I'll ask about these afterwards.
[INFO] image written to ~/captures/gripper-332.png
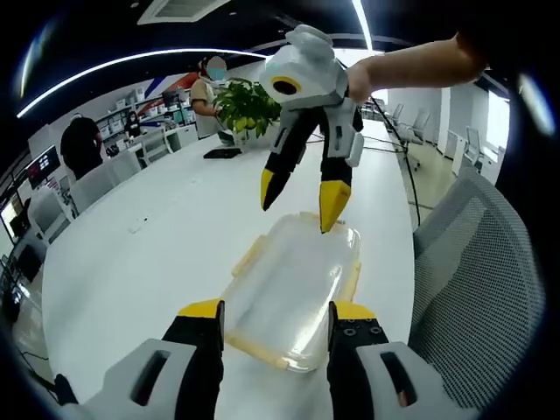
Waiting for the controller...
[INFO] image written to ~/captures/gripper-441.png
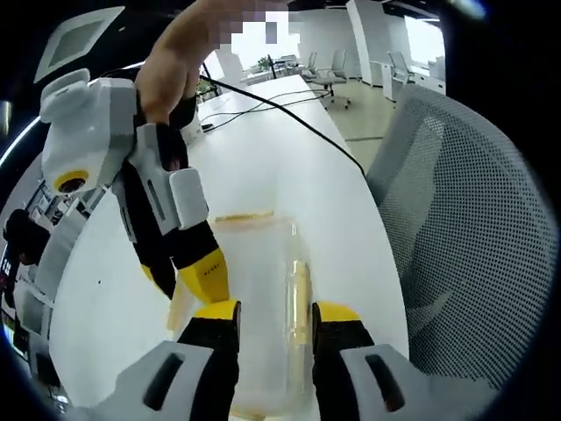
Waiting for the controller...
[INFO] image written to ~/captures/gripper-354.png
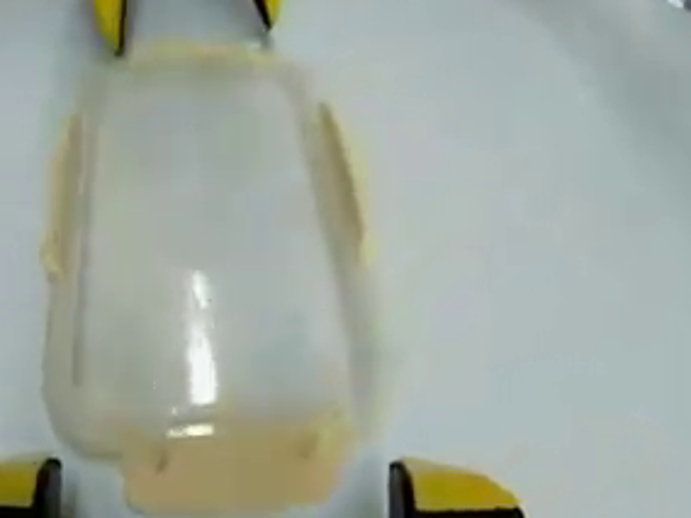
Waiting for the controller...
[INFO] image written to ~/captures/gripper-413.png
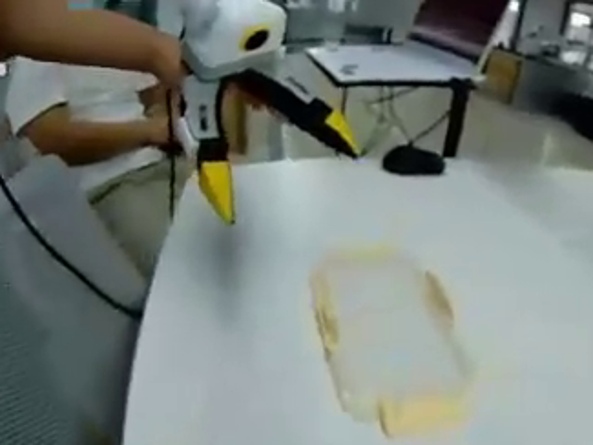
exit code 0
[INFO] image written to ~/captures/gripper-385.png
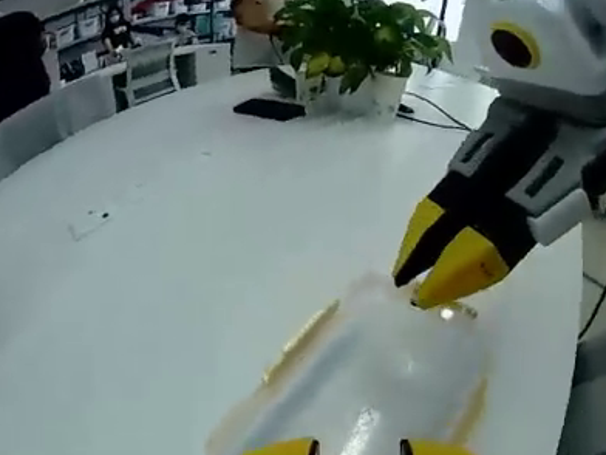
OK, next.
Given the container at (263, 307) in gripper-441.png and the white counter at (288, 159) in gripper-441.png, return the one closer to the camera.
The container.
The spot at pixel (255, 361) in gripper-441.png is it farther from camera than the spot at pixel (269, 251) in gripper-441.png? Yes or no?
No.
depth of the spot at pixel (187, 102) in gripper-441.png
Around 127 millimetres.
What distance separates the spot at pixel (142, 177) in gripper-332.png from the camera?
Around 713 millimetres.
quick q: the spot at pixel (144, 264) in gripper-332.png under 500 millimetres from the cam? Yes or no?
Yes.
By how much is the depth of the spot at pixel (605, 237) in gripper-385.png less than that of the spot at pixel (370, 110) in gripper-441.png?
507 millimetres.
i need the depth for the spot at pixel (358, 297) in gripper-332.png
Around 211 millimetres.
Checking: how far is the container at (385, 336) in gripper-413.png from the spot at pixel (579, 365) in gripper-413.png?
Around 177 millimetres.
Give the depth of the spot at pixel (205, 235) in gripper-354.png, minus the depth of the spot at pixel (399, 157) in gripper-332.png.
-2643 millimetres.
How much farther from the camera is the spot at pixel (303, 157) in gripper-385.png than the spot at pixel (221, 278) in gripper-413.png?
152 millimetres.
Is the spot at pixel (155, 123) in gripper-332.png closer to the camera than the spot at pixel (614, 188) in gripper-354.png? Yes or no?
No.
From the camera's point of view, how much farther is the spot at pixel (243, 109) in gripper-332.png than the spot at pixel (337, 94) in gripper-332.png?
Around 501 millimetres.
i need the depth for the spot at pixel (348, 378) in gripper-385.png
Around 229 millimetres.
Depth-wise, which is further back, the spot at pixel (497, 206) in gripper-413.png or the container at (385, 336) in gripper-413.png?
The spot at pixel (497, 206) in gripper-413.png.
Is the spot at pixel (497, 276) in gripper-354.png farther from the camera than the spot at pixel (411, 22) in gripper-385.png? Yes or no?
No.
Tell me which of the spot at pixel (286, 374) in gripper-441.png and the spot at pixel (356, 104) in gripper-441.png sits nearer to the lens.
The spot at pixel (286, 374) in gripper-441.png.
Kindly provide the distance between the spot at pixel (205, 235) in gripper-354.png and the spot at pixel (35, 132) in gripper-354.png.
Around 93 millimetres.
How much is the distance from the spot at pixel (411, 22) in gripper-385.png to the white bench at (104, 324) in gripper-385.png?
Around 729 millimetres.
